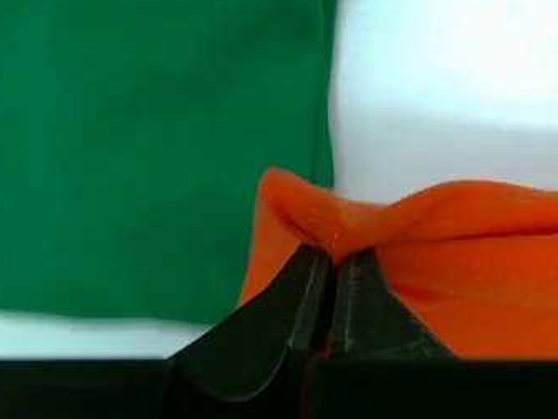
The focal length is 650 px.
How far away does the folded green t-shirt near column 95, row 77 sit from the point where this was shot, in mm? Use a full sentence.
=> The camera is separated from the folded green t-shirt near column 95, row 77 by 322 millimeters.
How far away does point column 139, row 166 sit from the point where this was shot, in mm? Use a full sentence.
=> The camera is separated from point column 139, row 166 by 329 millimeters.
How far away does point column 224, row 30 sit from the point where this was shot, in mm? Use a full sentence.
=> The camera is separated from point column 224, row 30 by 311 millimeters.
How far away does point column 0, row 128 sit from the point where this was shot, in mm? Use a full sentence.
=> The camera is separated from point column 0, row 128 by 336 millimeters.
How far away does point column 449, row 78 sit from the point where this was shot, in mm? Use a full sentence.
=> The camera is separated from point column 449, row 78 by 335 millimeters.
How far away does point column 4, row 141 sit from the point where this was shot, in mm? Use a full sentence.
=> The camera is separated from point column 4, row 141 by 337 millimeters.
